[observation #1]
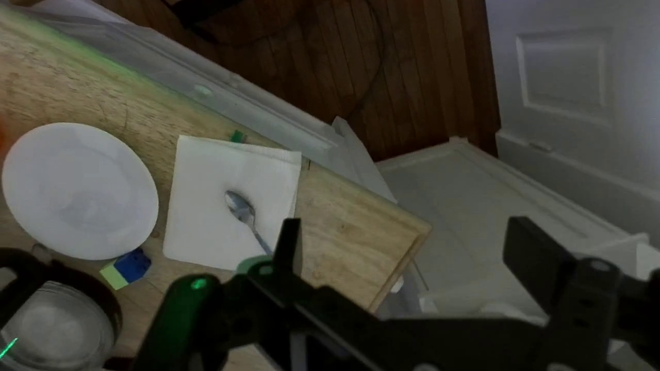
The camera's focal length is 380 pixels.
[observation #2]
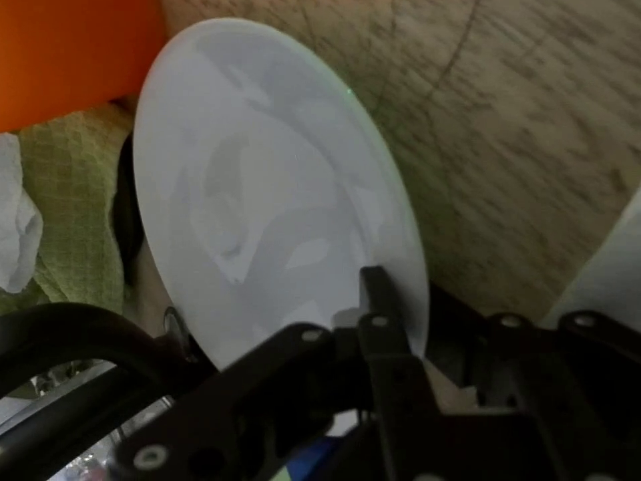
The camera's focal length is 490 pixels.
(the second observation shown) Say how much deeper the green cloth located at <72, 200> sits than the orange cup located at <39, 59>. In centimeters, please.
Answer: 10.7 centimetres
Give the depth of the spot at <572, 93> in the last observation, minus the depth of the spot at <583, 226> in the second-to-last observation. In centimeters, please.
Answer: -60.3 centimetres
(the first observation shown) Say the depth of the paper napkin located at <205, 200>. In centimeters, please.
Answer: 46.9 centimetres
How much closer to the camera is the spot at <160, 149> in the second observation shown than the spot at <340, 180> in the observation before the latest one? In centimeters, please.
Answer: 25.7 centimetres
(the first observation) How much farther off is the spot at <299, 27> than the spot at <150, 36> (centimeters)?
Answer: 52.4 centimetres
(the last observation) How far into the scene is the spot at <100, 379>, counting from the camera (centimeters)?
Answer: 25.0 centimetres
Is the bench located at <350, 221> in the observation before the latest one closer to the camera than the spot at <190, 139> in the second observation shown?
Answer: No
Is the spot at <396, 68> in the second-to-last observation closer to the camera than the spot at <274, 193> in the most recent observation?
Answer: No
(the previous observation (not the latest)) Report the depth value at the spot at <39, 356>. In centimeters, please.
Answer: 49.8 centimetres
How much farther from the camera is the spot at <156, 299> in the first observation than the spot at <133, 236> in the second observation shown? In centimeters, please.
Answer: 22.7 centimetres
